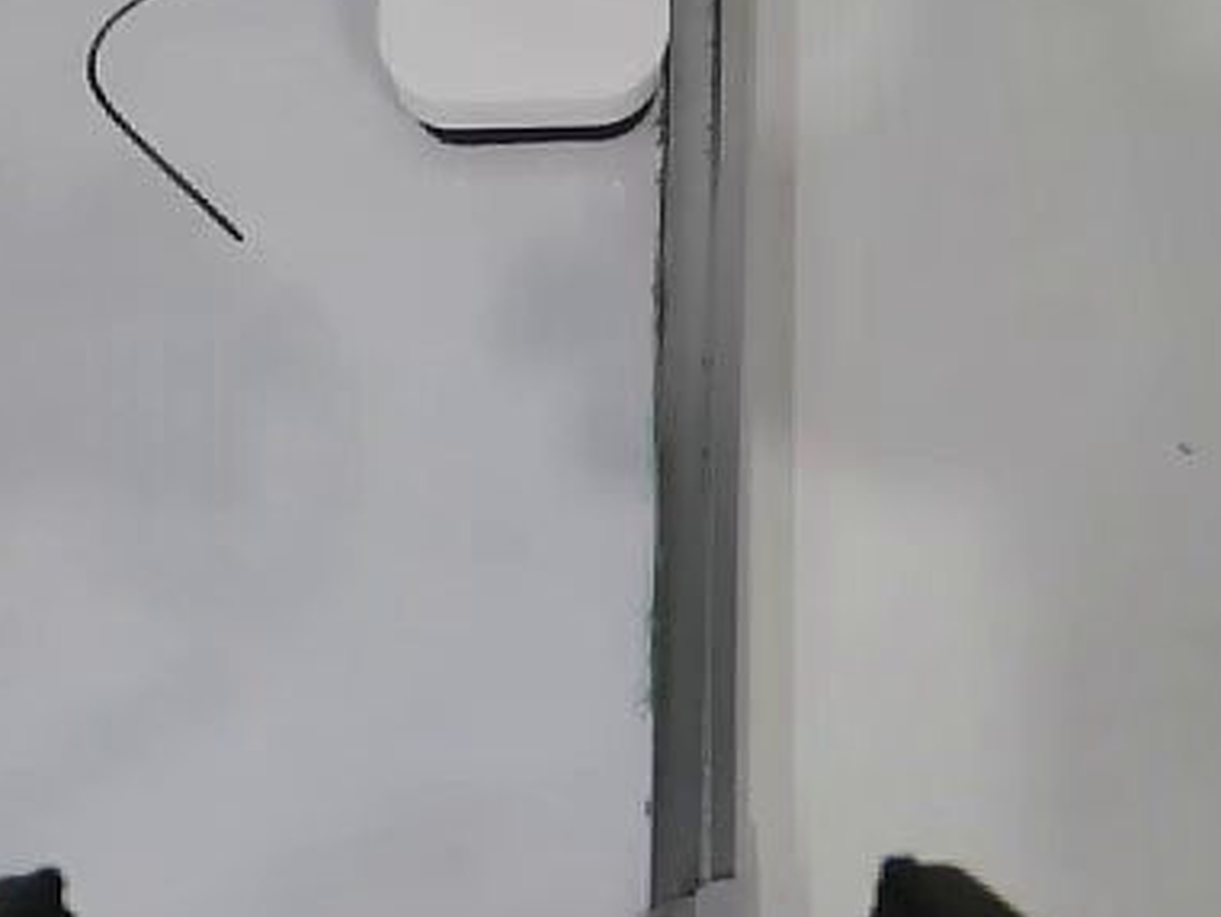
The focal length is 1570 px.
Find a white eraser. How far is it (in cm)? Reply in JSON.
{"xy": [530, 33], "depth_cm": 32.3}
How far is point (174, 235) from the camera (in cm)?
35.1
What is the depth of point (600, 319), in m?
0.34
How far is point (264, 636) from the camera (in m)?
0.33
